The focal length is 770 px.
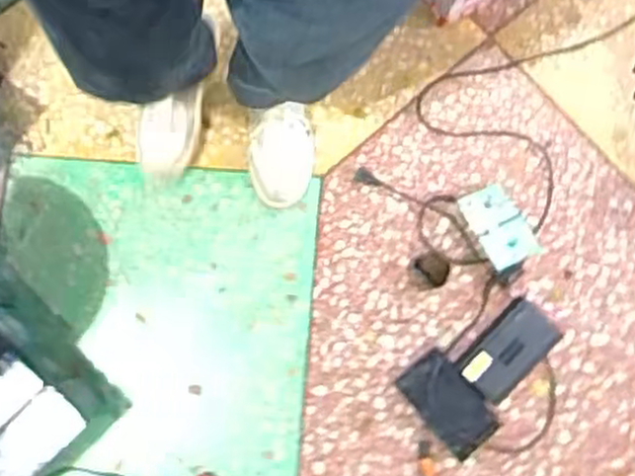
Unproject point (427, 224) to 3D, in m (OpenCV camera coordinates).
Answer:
(0.171, -0.022, 1.251)

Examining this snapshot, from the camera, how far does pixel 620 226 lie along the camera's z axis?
126.1 cm

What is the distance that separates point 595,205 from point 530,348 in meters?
0.251

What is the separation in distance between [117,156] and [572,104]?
0.749m

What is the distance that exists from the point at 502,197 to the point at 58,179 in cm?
71.6

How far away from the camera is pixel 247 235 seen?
1.239 metres

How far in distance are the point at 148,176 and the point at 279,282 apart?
26.8 centimetres

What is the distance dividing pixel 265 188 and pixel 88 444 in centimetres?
47.7

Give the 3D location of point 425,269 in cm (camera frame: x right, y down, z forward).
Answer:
(16.6, 4.7, 124.3)

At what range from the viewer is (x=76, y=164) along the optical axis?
1.242m

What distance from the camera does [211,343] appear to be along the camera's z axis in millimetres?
1219

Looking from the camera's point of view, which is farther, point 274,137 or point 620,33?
point 620,33

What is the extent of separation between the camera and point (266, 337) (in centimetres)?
122.5

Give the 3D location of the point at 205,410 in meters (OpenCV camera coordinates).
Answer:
(-0.173, 0.264, 1.202)

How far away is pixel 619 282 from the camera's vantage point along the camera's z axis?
125.4 cm

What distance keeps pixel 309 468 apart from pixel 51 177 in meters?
0.617

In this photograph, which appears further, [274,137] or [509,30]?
[509,30]

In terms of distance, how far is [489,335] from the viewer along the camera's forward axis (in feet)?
3.976

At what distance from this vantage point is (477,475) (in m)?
1.220

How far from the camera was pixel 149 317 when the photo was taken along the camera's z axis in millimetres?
1206
